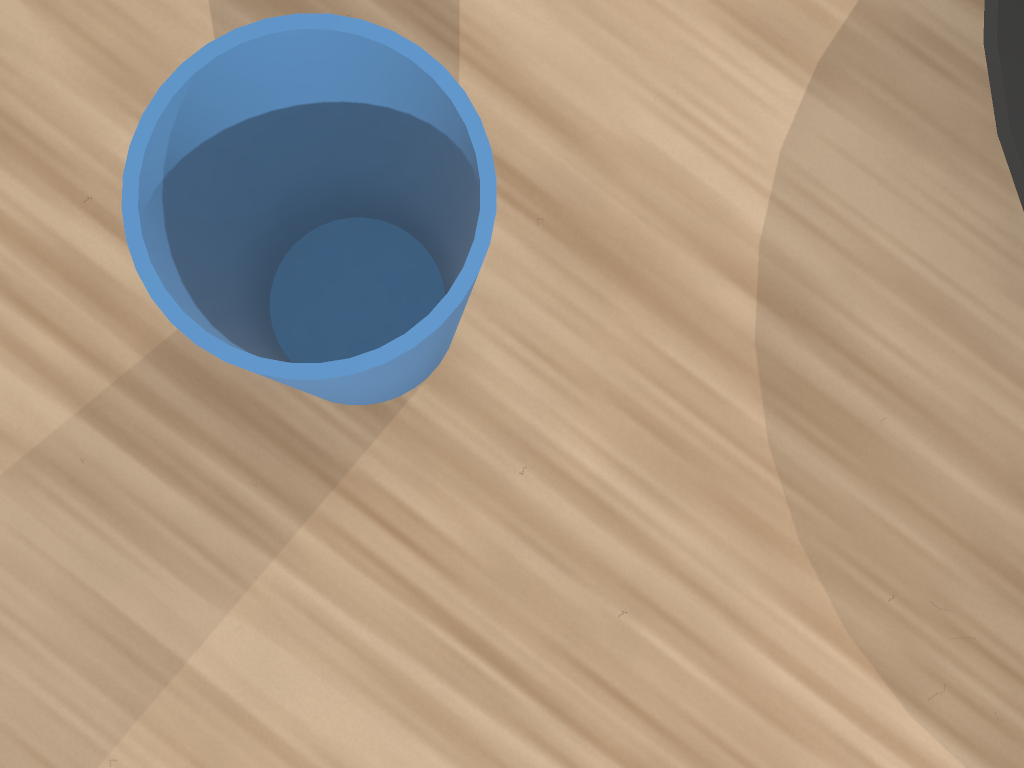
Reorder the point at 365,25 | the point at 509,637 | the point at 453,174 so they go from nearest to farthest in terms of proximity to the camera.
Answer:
1. the point at 365,25
2. the point at 453,174
3. the point at 509,637

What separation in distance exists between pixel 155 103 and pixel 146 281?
0.108 ft

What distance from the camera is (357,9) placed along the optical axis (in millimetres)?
482

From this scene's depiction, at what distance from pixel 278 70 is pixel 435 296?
101 millimetres

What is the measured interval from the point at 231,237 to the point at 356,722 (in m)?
0.117

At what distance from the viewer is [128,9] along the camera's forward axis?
0.482m

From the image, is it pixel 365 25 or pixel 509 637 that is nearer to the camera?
pixel 365 25

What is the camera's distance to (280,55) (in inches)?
14.67

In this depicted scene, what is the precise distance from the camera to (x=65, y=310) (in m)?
0.472

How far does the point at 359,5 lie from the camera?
1.583ft

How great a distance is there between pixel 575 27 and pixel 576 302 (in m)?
0.068

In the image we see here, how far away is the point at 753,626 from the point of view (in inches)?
18.17

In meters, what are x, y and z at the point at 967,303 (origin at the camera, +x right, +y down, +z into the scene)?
(0.109, -0.019, 0.472)

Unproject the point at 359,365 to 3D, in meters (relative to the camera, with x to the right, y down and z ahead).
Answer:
(-0.027, -0.003, 0.354)

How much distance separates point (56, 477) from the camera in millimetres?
467

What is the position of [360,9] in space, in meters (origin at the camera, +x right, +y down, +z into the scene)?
(-0.037, -0.091, 0.482)

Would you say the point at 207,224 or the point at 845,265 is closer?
the point at 207,224

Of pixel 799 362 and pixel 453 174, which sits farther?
pixel 799 362

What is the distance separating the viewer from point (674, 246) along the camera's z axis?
474mm

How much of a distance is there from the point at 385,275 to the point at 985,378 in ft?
0.475

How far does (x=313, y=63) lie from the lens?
1.242 feet

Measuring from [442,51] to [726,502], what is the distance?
12.9 cm

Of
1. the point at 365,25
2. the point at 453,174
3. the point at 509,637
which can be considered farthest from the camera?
the point at 509,637
